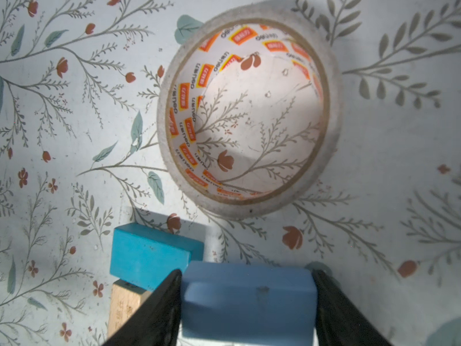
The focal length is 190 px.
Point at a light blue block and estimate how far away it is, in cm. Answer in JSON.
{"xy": [247, 308], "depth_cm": 8.1}
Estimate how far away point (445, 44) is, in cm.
8.7
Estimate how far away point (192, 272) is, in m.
0.089
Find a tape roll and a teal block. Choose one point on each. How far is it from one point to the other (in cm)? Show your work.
Tape roll: pixel (247, 114), depth ~ 11.5 cm
Teal block: pixel (149, 257), depth ~ 11.9 cm
Gap in the image plane ~ 10.1 cm
Depth gap = 11.9 - 11.5 = 0.4 cm
Total distance = sqrt(gap in the image plane**2 + depth gap**2) = sqrt(10.1**2 + 0.4**2) = 10.1 cm
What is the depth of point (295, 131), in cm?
10.8
